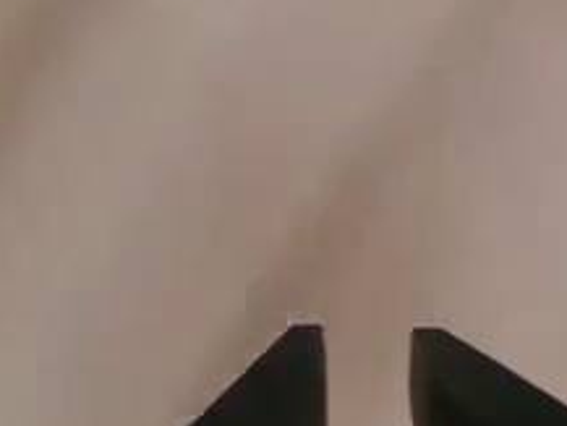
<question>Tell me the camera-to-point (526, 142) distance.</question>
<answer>19.5 centimeters.</answer>
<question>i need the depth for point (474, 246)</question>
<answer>19.4 centimeters.</answer>
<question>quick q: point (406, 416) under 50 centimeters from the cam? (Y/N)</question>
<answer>Y.</answer>
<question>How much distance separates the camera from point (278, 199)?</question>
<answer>19.2 centimeters.</answer>
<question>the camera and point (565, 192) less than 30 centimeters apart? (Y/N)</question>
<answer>Y.</answer>
